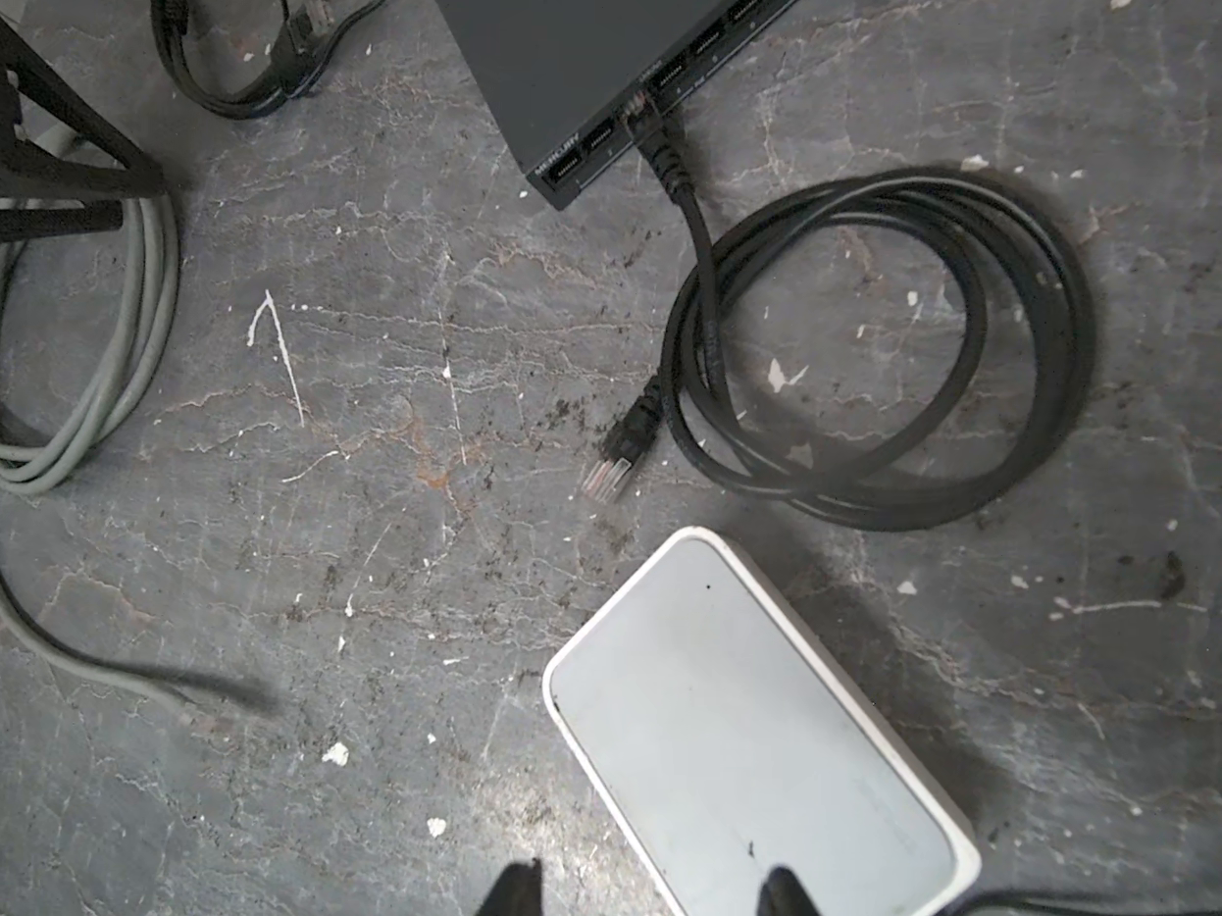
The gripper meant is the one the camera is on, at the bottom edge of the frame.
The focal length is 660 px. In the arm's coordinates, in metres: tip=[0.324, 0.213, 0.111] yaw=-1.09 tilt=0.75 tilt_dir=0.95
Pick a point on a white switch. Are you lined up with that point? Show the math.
White switch: pixel (755, 744)
Going straight down, the gripper lands at: (764, 792)
Error right in the image ≈ -0.001 m
Error up in the image ≈ 0.011 m
Image right, in the arm's axes = (cos(yaw), sin(yaw)) = (cos(-1.09), sin(-1.09)) = (0.462, -0.887)
Image up, in the arm's axes = (-sin(yaw), cos(yaw)) = (0.887, 0.462)
Move = error right * image right + error up * image up = -0.001 * (0.462, -0.887) + 0.011 * (0.887, 0.462) = (0.009, 0.006) m
Goal = tip + move = (0.324, 0.213) + (0.009, 0.006) = (0.333, 0.219) m
Length of the move = sqrt(0.009^2 + 0.006^2) = 0.011 m
Lined up (within 0.02 m)? 0.011 < 0.02, so yes
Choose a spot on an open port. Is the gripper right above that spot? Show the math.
Open port: pixel (564, 168)
Going straight down, the gripper lands at: (764, 792)
Error right in the image ≈ -0.063 m
Error up in the image ≈ 0.188 m
Image right, in the arm's axes = (cos(yaw), sin(yaw)) = (cos(-1.09), sin(-1.09)) = (0.462, -0.887)
Image up, in the arm's axes = (-sin(yaw), cos(yaw)) = (0.887, 0.462)
Move = error right * image right + error up * image up = -0.063 * (0.462, -0.887) + 0.188 * (0.887, 0.462) = (0.138, 0.143) m
Goal = tip + move = (0.324, 0.213) + (0.138, 0.143) = (0.462, 0.356) m
Length of the move = sqrt(0.138^2 + 0.143^2) = 0.199 m
Lined up (within 0.02 m)? 0.199 >= 0.02, so no
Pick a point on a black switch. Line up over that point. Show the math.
Black switch: pixel (562, 11)
Going straight down, the gripper lands at: (764, 792)
Error right in the image ≈ -0.056 m
Error up in the image ≈ 0.230 m
Image right, in the arm's axes = (cos(yaw), sin(yaw)) = (cos(-1.09), sin(-1.09)) = (0.462, -0.887)
Image up, in the arm's axes = (-sin(yaw), cos(yaw)) = (0.887, 0.462)
Move = error right * image right + error up * image up = -0.056 * (0.462, -0.887) + 0.230 * (0.887, 0.462) = (0.178, 0.156) m
Goal = tip + move = (0.324, 0.213) + (0.178, 0.156) = (0.502, 0.369) m
Length of the move = sqrt(0.178^2 + 0.156^2) = 0.237 m
Already lined up (within 0.02 m)? 0.237 >= 0.02, so no
